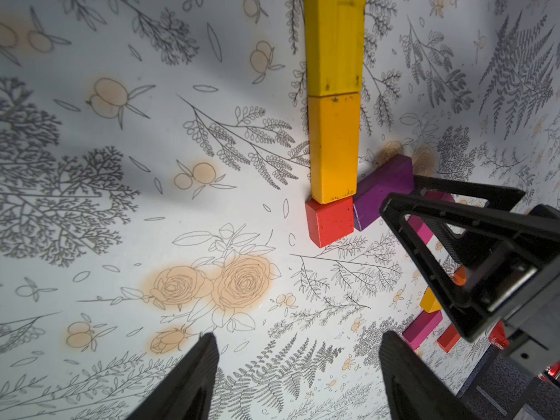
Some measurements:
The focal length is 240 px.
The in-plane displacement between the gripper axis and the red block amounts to 2.2 cm right and 0.9 cm up.
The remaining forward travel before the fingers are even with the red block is 7.8 cm.
